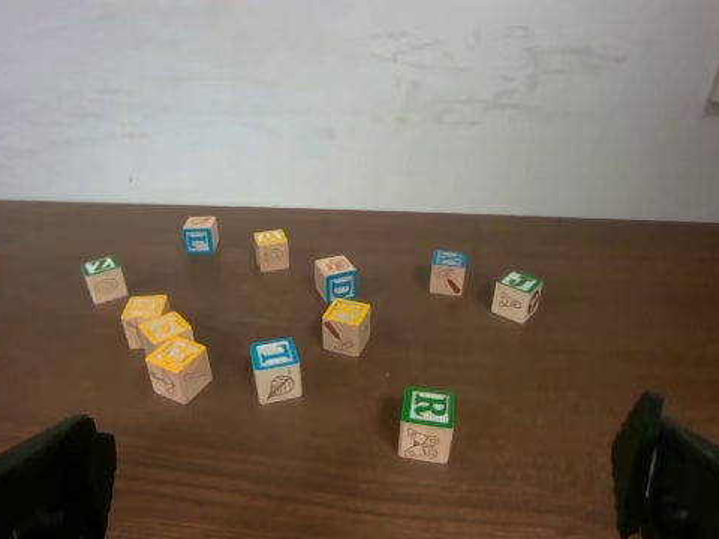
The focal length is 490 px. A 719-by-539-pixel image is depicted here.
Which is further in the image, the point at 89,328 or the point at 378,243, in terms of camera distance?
the point at 378,243

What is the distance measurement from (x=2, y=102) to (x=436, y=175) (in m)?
0.55

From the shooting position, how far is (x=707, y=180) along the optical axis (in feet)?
1.94

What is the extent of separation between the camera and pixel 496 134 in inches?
22.65

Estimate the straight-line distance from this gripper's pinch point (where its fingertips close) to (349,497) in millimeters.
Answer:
201

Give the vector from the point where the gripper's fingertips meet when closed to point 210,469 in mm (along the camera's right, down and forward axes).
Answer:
(-85, 85, 191)

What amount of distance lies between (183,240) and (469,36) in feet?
1.27

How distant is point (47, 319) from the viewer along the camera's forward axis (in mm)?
415

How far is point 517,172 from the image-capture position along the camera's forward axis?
1.963 feet

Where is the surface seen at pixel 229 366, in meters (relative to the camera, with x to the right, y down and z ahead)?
(-0.099, 0.074, 0.366)

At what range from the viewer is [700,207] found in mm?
606

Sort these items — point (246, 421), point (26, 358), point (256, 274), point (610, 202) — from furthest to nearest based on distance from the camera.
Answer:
1. point (610, 202)
2. point (256, 274)
3. point (26, 358)
4. point (246, 421)

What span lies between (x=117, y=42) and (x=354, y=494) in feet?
1.80

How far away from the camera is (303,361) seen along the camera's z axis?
0.37 metres

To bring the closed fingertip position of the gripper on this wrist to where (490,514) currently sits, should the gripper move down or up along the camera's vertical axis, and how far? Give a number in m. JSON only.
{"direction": "down", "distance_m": 0.099}

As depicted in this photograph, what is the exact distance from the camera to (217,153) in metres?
0.61

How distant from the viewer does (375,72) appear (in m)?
0.55

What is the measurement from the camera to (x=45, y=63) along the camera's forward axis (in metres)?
0.56

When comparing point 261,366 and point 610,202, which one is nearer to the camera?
point 261,366

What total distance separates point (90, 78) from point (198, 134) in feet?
0.46

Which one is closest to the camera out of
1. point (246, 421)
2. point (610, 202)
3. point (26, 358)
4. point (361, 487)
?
point (361, 487)

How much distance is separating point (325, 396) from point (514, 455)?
12.8 cm

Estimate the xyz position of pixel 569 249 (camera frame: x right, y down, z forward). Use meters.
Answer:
(0.231, -0.022, 0.544)

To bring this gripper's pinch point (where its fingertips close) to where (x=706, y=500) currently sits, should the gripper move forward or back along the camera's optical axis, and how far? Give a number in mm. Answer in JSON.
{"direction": "back", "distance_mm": 22}

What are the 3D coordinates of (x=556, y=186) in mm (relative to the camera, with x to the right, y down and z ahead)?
(240, -102, 604)

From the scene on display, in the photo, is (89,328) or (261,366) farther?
(89,328)

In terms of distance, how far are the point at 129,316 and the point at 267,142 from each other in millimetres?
306
